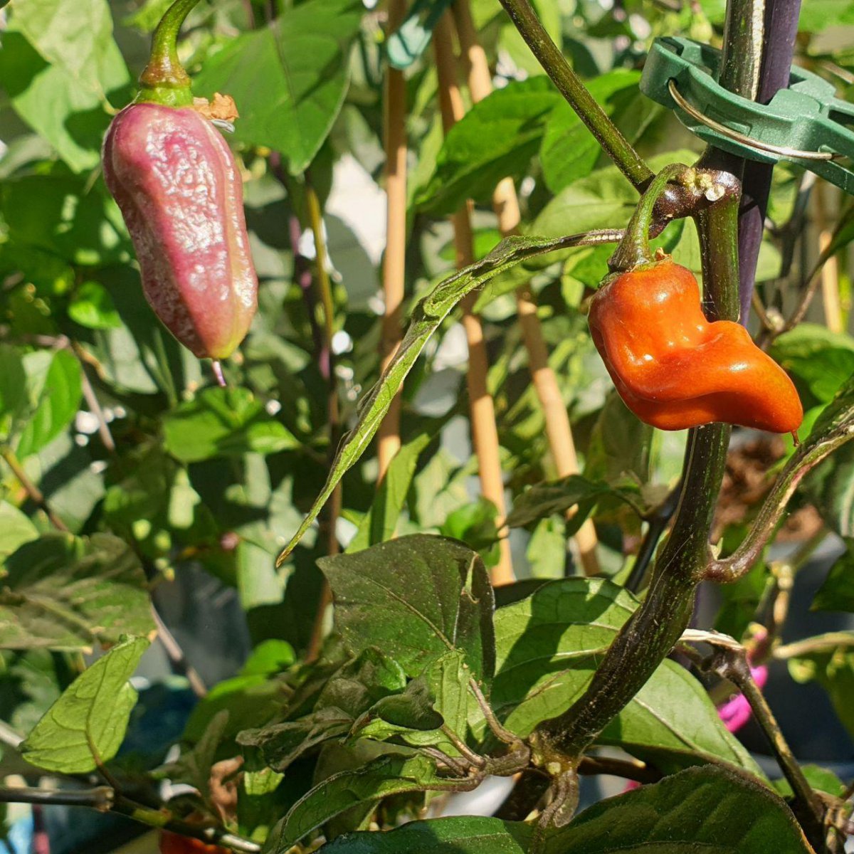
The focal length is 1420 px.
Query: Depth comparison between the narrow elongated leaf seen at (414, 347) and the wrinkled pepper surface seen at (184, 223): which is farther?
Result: wrinkled pepper surface
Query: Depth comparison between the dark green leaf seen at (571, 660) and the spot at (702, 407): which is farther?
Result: dark green leaf seen at (571, 660)
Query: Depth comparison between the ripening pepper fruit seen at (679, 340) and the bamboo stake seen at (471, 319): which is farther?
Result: bamboo stake
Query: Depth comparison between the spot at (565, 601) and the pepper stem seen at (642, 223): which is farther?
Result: spot at (565, 601)
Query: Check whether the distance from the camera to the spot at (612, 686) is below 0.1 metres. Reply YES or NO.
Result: NO
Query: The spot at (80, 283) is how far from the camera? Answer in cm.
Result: 56.5
